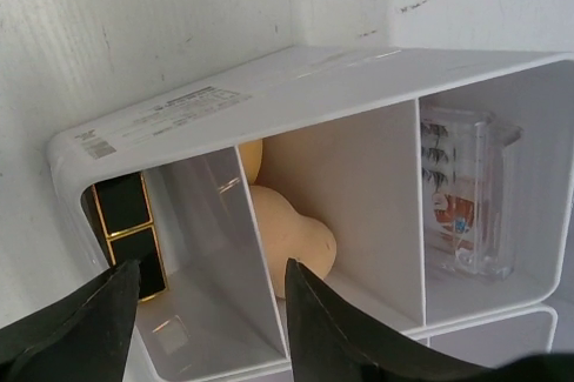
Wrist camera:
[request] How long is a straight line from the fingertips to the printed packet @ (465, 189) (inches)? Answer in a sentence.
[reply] Measured from the fingertips, the printed packet @ (465, 189) is 3.9 in away.
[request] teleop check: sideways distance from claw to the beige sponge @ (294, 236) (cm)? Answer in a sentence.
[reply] To be in line with the beige sponge @ (294, 236), the fingertips should slide 3.3 cm to the right.
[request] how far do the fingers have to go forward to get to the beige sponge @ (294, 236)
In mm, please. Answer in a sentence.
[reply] Projected onto the approach axis, the distance from the fingertips to the beige sponge @ (294, 236) comes to 35 mm.
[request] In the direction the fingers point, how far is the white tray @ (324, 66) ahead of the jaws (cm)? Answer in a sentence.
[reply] Depth-wise, along the approach, the white tray @ (324, 66) lies in front of the fingers by 8.3 cm.
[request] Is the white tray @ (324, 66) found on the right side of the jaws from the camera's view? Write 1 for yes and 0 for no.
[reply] 1
